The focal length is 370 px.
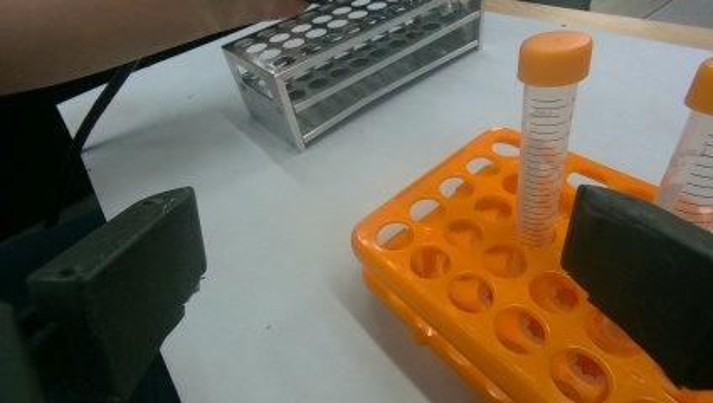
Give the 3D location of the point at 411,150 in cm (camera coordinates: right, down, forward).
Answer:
(4.5, -4.1, 29.7)

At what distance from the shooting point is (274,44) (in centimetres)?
31.0

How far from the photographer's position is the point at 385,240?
0.654 feet

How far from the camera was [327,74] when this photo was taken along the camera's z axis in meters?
0.32

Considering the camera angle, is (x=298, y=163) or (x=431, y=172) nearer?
(x=431, y=172)

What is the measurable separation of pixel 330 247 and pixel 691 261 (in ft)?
0.63

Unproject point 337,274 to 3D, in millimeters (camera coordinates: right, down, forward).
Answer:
(-11, 45, 223)

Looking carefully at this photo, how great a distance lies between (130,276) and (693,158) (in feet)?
0.47

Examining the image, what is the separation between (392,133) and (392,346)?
0.19 meters

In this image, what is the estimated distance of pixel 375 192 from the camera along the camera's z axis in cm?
26.9

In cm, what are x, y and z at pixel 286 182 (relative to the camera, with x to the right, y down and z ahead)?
(-5.5, -1.5, 29.3)

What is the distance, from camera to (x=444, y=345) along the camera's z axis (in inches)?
6.23

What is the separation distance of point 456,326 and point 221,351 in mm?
132

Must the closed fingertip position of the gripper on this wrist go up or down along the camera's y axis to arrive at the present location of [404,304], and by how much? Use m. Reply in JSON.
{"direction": "down", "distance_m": 0.043}

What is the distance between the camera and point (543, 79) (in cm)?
11.6

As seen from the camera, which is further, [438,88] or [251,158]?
[438,88]

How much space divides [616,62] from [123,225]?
1.381ft

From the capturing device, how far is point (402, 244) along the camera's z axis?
184mm

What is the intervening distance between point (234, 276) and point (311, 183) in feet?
0.30

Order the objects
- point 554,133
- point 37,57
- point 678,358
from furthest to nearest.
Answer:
point 37,57, point 554,133, point 678,358

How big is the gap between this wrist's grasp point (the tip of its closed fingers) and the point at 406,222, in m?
0.07

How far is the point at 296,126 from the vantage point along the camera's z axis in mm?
301

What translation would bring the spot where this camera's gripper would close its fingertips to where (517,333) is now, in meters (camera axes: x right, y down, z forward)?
(0.052, 0.043, 0.024)

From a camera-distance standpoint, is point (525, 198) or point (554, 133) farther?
point (525, 198)

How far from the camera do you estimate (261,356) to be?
0.635 feet

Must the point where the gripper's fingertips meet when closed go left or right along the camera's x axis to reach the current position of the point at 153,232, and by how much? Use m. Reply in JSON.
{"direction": "left", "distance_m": 0.047}

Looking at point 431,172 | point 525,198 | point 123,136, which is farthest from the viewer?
point 123,136
